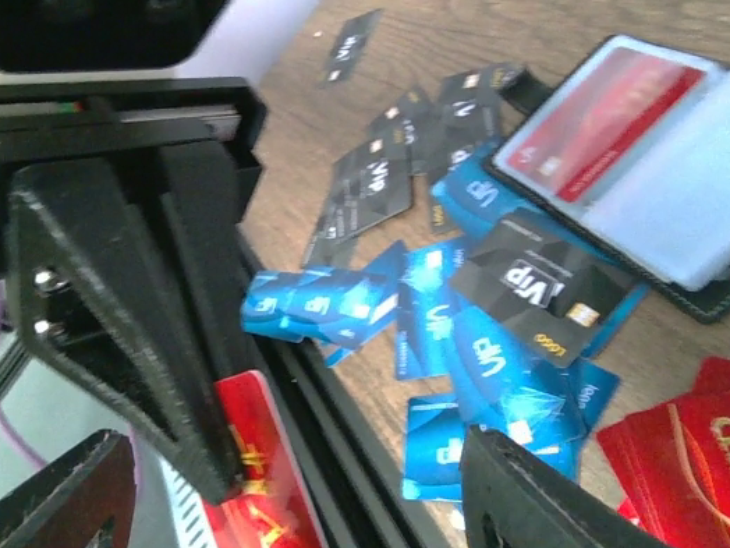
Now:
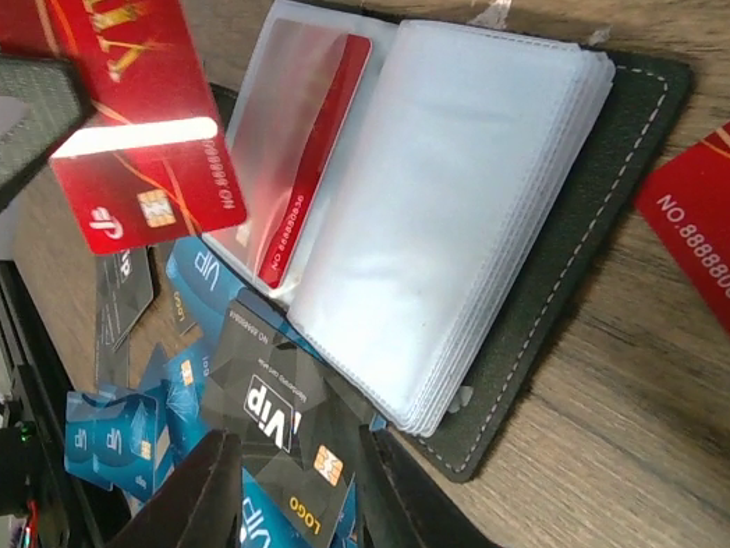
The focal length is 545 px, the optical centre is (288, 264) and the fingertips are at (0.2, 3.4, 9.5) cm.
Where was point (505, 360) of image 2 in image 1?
out of view
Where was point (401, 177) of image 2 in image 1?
[709, 156]
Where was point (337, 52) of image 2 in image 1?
[673, 75]
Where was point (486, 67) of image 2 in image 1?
out of view
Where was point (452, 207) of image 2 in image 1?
out of view
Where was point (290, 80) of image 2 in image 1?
[623, 83]
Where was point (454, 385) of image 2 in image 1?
[727, 263]
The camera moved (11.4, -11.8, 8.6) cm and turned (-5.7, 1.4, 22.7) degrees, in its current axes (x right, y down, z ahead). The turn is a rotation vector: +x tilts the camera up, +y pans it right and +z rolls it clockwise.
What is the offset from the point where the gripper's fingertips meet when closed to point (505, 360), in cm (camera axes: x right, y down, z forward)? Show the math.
Match in image 1: out of view, so can't triangulate
Estimated depth ≈ 12.7 cm
Right of the camera = (x - centre x) * depth / focal length = (505 - 288) * 12.7 / 545 = 5.1 cm
Down from the camera = (y - centre y) * depth / focal length = (360 - 264) * 12.7 / 545 = 2.2 cm
From the fingertips = (right, down, depth) - fingertips = (5.1, 2.2, 12.7) - (0.2, 3.4, 9.5) = (4.9, -1.2, 3.2) cm
Is that point where the fingertips would close? no
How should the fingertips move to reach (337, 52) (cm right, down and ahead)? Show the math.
Match in image 1: (673, 75)
Lens distortion: small
With the camera's turn undone = (673, 75) rotated by (5.7, -1.4, -22.7) degrees = (557, -123)
Disparity in x = 557 - 337 = 220 px
Pixels from centre = 557 - 288 = 269 px
Depth = (focal length * move right - pixels from centre * move ahead) / disparity = (545 * 11.4 - 269 * 8.6) / 220 = (6213 - 2313.4) / 220 = 3899.6 / 220 = 17.7 cm
Right of the camera = (x - centre x) * depth / focal length = (337 - 288) * 17.7 / 545 = 1.6 cm
Down from the camera = (y - centre y) * depth / focal length = (52 - 264) * 17.7 / 545 = -6.9 cm
From the fingertips = (right, down, depth) - fingertips = (1.6, -6.9, 17.7) - (0.2, 3.4, 9.5) = (1.4, -10.3, 8.2) cm
Is that point where the fingertips would close? no
